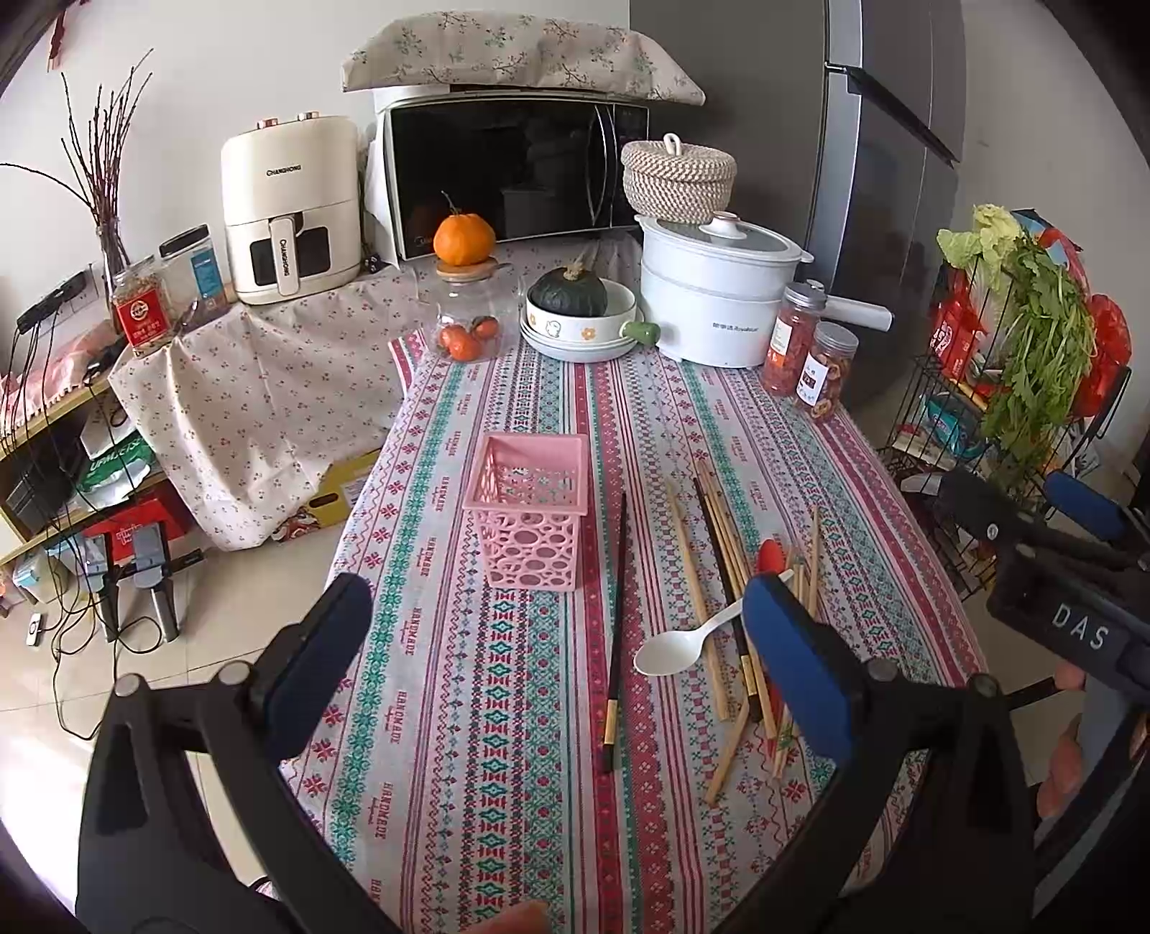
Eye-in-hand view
Which is the far one, the microwave or the pink perforated basket?
That would be the microwave.
Please work out how wide the pink perforated basket is. Measure in centimeters.
7.3 cm wide.
From end to end, how long is the pink perforated basket? Measure in centimeters.
It comes to about 11.5 cm.
Depth comparison between the dark chopstick @ (620, 565) and the dark squash @ (573, 289): which is farther?
The dark squash is farther.
